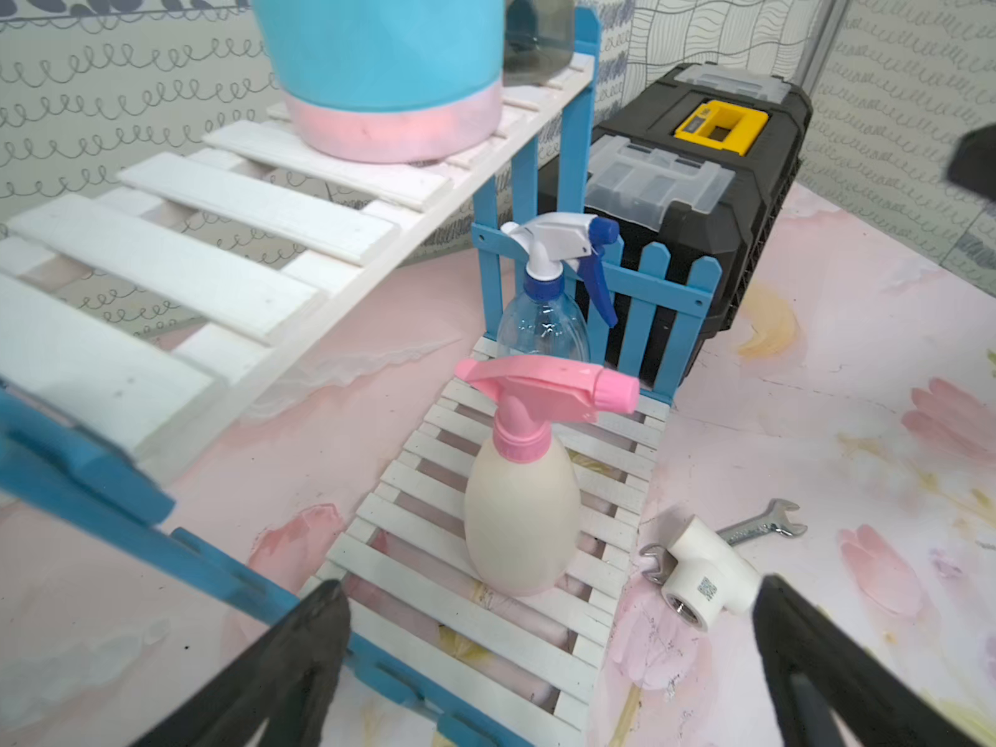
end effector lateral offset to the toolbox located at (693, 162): 129 mm right.
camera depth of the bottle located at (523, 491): 228 mm.
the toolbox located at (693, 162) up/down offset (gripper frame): 69 mm up.
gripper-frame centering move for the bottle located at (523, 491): 15 mm left, 73 mm down.
